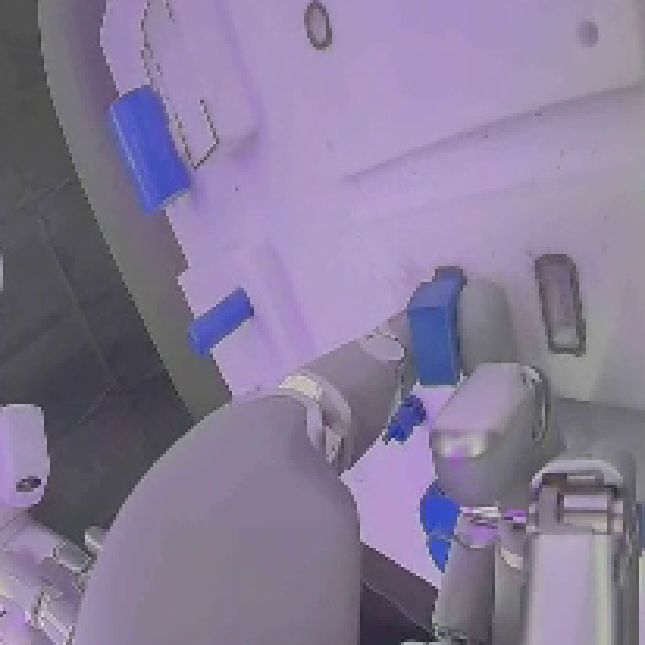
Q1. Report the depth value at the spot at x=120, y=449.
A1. About 111.5 cm from the camera.

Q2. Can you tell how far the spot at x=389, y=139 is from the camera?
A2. It's about 12.4 cm away.

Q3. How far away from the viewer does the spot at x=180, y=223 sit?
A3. The camera is 31.6 cm from the spot at x=180, y=223.

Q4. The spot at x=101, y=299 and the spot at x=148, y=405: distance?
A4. That's roughly 27.6 cm.

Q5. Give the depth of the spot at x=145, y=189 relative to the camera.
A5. The spot at x=145, y=189 sits about 25.2 cm away.

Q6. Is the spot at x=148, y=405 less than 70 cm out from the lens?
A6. Nope

